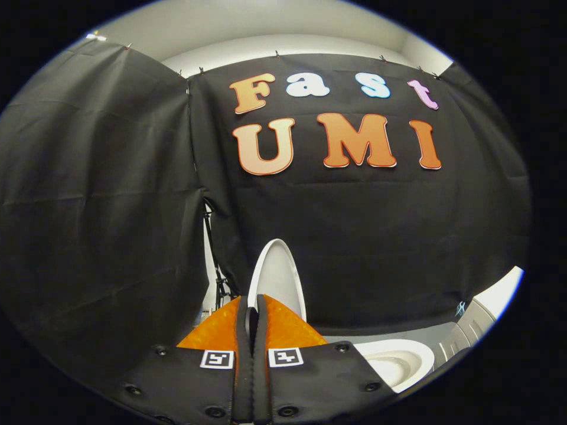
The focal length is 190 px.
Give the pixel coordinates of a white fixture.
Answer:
(482, 310)

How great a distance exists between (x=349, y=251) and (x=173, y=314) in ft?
3.213

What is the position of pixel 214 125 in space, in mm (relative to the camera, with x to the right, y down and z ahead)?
(-387, -599, 984)

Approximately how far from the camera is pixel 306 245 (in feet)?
3.076

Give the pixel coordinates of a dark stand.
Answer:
(217,277)

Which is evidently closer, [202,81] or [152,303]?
[152,303]

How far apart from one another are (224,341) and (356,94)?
1114 millimetres

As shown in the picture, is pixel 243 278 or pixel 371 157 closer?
pixel 371 157

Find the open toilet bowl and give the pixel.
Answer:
[397,361]

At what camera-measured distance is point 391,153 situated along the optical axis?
77.2 centimetres

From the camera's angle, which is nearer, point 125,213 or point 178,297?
point 125,213

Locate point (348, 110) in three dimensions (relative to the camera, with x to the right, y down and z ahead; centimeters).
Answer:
(34.0, -56.8, 78.8)

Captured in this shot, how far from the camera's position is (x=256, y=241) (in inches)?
39.81

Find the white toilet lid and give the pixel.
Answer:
(277, 273)

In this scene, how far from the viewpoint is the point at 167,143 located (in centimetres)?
82.1

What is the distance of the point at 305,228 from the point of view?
92.7cm

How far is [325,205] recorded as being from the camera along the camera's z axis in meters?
0.887

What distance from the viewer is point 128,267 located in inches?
22.38

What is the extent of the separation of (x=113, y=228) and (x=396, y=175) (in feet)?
4.030

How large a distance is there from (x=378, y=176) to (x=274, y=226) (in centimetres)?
57.9

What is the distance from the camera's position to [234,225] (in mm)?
1078
